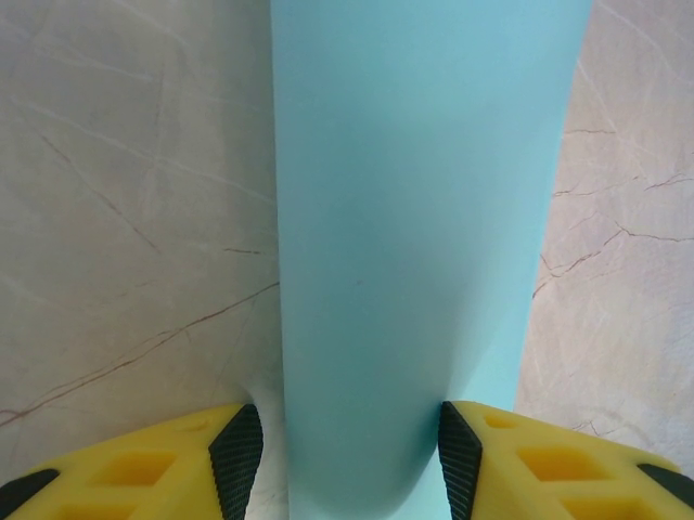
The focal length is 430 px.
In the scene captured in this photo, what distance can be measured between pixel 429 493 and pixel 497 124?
0.325ft

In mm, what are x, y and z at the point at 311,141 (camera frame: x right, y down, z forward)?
(-5, -22, 77)

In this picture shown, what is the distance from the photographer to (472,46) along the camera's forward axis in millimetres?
85

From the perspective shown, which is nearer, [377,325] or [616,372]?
[377,325]

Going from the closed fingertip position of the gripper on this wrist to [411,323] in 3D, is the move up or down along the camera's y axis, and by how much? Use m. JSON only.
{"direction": "up", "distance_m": 0.021}

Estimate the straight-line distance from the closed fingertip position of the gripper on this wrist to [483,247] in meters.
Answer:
0.053

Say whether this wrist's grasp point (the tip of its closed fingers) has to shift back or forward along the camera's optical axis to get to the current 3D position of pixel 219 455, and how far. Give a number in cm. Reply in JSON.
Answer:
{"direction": "back", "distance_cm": 1.9}

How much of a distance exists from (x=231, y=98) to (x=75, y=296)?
0.041 m

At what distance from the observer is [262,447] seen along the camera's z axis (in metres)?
0.095

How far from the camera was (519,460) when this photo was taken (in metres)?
0.064

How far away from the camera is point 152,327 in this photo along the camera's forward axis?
7.5cm

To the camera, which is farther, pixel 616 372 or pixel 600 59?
pixel 616 372

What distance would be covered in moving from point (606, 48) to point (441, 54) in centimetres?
6.1

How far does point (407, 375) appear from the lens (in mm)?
101

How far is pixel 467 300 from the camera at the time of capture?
106 mm

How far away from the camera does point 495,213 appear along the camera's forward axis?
0.103 m

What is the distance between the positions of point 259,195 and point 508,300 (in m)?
0.077

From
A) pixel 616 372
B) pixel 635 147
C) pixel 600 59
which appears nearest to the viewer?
pixel 600 59

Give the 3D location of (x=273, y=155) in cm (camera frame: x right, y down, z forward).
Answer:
(-1.2, -1.9, 7.6)

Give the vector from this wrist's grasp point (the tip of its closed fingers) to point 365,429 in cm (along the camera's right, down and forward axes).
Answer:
(0.5, 0.5, 0.8)

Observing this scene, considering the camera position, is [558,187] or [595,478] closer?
[595,478]

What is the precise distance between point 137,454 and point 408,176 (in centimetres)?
7.0

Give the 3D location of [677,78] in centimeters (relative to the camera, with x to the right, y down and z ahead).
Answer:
(10.5, -5.7, 13.1)

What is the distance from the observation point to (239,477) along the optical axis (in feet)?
0.281

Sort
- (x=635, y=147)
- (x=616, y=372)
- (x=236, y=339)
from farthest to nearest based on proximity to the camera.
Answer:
(x=616, y=372) > (x=635, y=147) > (x=236, y=339)

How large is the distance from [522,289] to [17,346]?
0.383ft

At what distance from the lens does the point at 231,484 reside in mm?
81
